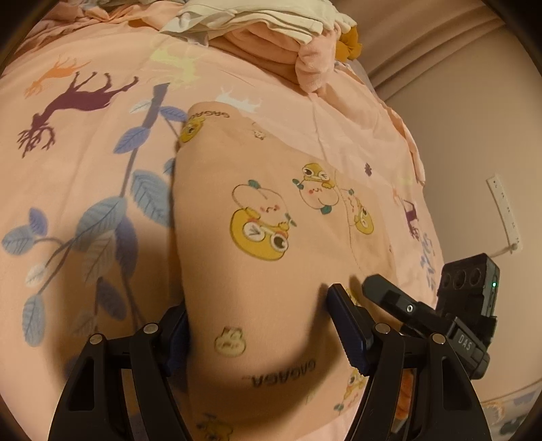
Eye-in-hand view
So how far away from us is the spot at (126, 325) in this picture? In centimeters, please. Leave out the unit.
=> 7.8
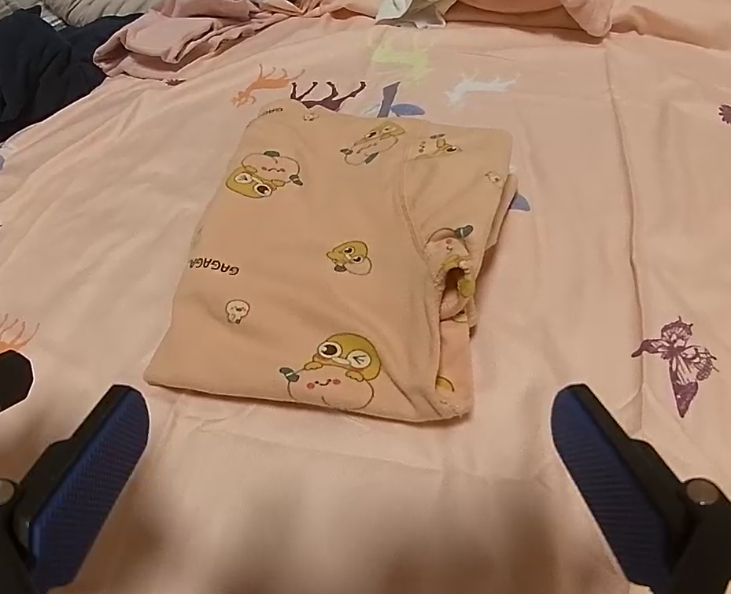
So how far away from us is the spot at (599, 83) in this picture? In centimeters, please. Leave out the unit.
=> 38.8
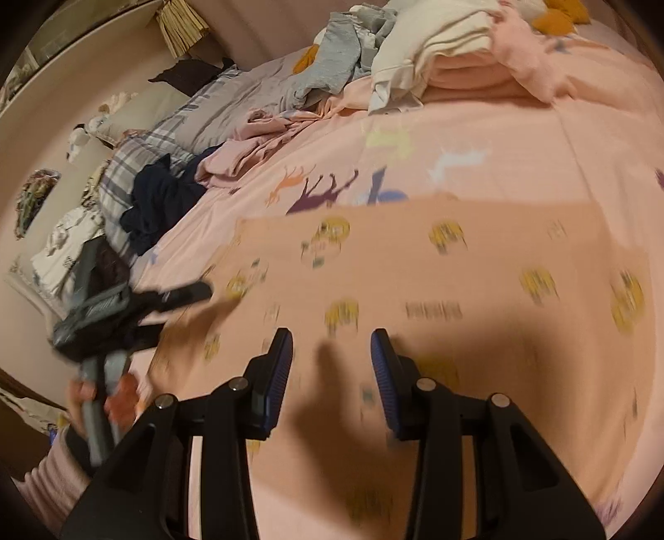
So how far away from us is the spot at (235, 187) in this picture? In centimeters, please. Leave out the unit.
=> 40.1
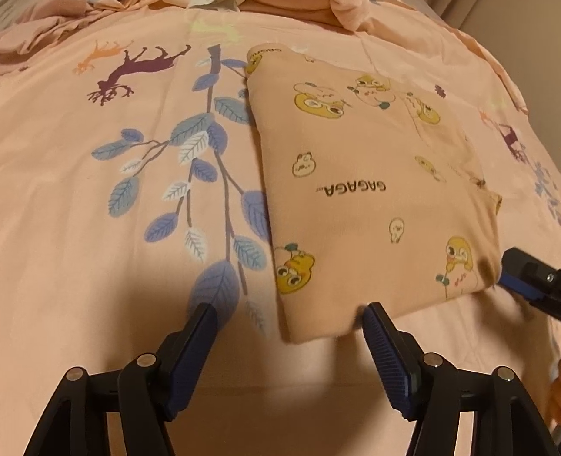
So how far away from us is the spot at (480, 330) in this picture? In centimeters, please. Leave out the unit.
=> 14.3
